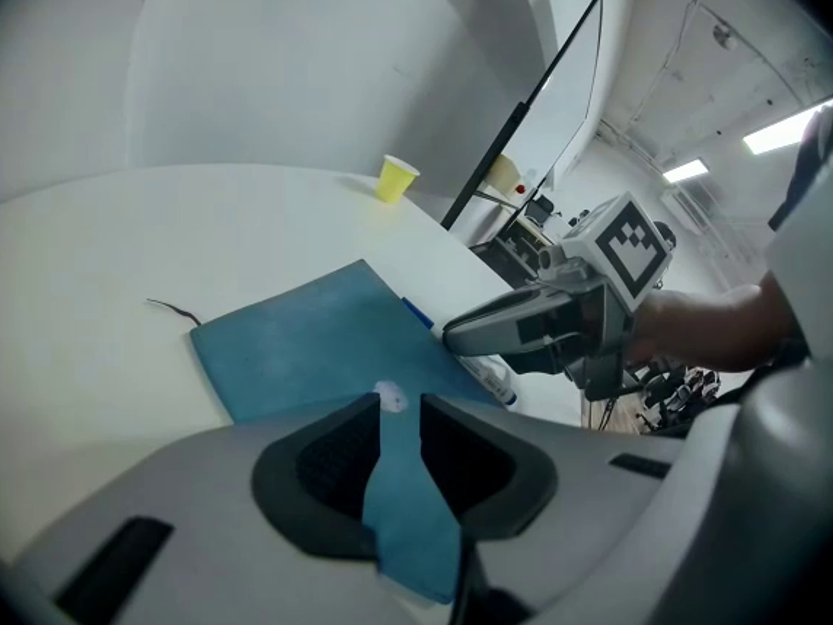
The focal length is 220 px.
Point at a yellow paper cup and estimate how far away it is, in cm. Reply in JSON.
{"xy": [398, 175], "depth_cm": 37.2}
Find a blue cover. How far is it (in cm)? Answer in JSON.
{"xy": [337, 335], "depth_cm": 15.6}
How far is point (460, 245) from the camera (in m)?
0.44
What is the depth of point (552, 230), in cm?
189.0
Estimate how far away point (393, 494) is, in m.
0.10
